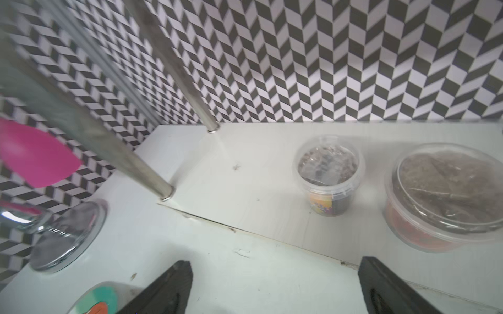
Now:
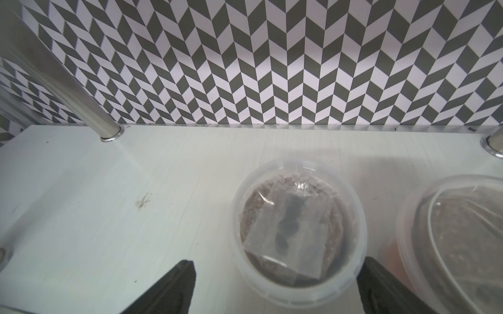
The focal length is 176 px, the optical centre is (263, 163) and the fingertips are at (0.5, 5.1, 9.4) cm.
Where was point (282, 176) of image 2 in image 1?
[321, 145]
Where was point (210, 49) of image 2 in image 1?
[276, 68]
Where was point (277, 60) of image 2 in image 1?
[325, 71]
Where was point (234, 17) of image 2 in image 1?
[294, 45]
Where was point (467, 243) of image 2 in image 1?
[420, 175]
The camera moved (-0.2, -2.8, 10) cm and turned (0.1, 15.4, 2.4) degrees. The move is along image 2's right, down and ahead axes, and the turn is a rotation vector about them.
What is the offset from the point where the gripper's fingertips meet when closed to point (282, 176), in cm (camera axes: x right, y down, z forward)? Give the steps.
Match in image 1: (321, 145)
Lens distortion: small
With the camera's turn undone = (321, 145) rotated by (-0.1, -15.4, -2.4) degrees = (271, 145)
Disparity in y = 145 - 176 = -31 px
Pixels from centre = 145 - 163 = -18 px
Depth = (focal length * move down - pixels from centre * move ahead) / disparity = (176 * (-2.8) - (-18) * 10) / (-31) = (-492.8 - (-180)) / (-31) = -312.8 / (-31) = 10.1 cm
Right of the camera = (x - centre x) * depth / focal length = (282 - 263) * 10.1 / 176 = 1.1 cm
Down from the camera = (y - centre y) * depth / focal length = (176 - 163) * 10.1 / 176 = 0.7 cm
From the fingertips = (right, down, depth) - fingertips = (1.1, 0.7, 10.1) - (0.5, 5.1, 9.4) = (0.6, -4.4, 0.7) cm
Between the fingers? no
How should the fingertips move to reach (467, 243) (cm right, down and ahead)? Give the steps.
Match in image 1: (420, 175)
Lens distortion: small
With the camera's turn undone = (420, 175) rotated by (-0.1, -15.4, -2.4) degrees = (350, 169)
Disparity in x = 350 - 467 = -117 px
Pixels from centre = 350 - 263 = 87 px
Depth = (focal length * move right - pixels from centre * move ahead) / disparity = (176 * (-0.2) - 87 * 10) / (-117) = (-35.2 - 870) / (-117) = -905.2 / (-117) = 7.7 cm
Right of the camera ~ 9.0 cm
Down from the camera ~ 3.3 cm
From the fingertips = (right, down, depth) - fingertips = (9.0, 3.3, 7.7) - (0.5, 5.1, 9.4) = (8.5, -1.8, -1.7) cm
Between the fingers? no
